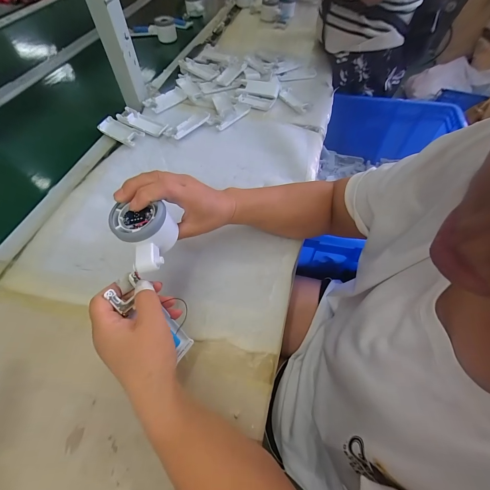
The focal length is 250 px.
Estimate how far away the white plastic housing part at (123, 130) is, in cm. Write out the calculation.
Opposite edges: (97, 125), (134, 144)
True size ≈ 8.6 cm
Size in the image = √((134 - 97)² + (144 - 125)²) = 42 px
Distance = focal length × true size / size in the image = 250 × 8.6 / 42 = 51.2 cm
